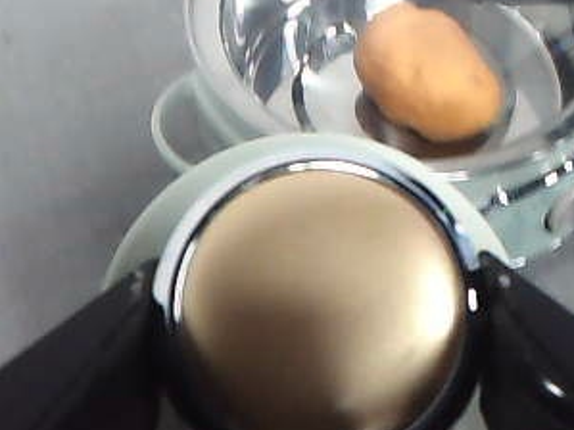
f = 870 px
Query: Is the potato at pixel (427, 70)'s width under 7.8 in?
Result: yes
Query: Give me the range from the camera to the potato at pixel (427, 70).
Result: 437 mm or so.
